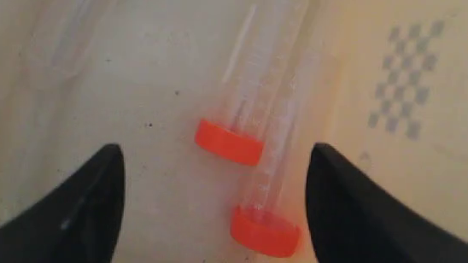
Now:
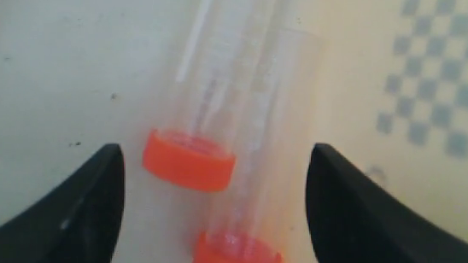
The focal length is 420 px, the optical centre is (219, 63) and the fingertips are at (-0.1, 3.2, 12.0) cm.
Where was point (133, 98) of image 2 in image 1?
[191, 93]
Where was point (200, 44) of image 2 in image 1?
[240, 56]
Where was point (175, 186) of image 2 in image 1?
[217, 160]
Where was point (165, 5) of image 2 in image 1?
[218, 27]
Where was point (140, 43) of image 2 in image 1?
[199, 53]
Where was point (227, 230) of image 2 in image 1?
[255, 198]
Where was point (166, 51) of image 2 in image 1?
[217, 60]
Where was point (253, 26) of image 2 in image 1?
[280, 46]
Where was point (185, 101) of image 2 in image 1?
[228, 97]
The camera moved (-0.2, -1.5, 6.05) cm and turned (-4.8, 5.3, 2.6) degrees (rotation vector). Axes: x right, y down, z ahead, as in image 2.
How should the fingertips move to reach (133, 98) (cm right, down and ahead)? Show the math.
In image 1: (191, 93)
Lens distortion: small
With the camera's turn undone = (191, 93) rotated by (4.8, -5.3, -2.6) degrees = (152, 60)
Shift in y = 60 - 98 = -38 px
Pixels from centre = 60 - 63 = -3 px
Depth = (focal length · move down - pixels from centre · move ahead) / shift = (420 · (-1.5) - (-3) · 6.05) / (-38) = (-630 - (-18.15)) / (-38) = -611.85 / (-38) = 16.1 cm
Right of the camera = (x - centre x) · depth / focal length = (133 - 219) · 16.1 / 420 = -3.3 cm
Down from the camera = (y - centre y) · depth / focal length = (98 - 63) · 16.1 / 420 = 1.3 cm
From the fingertips = (right, down, depth) - fingertips = (-3.3, 1.3, 16.1) - (-0.1, 3.2, 12.0) = (-3.2, -1.9, 4.1) cm
Would the fingertips close on that exact spot? no
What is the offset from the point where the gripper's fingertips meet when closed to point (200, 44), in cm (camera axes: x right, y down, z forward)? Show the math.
In image 1: (240, 56)
Lens distortion: small, but the shift is too small to rely on once the turn is undone
Depth ≈ 17.0 cm
Right of the camera = (x - centre x) · depth / focal length = (200 - 219) · 17.0 / 420 = -0.8 cm
Down from the camera = (y - centre y) · depth / focal length = (44 - 63) · 17.0 / 420 = -0.8 cm
From the fingertips = (right, down, depth) - fingertips = (-0.8, -0.8, 17.0) - (-0.1, 3.2, 12.0) = (-0.7, -4.0, 5.0) cm
Would the fingertips close on that exact spot? no
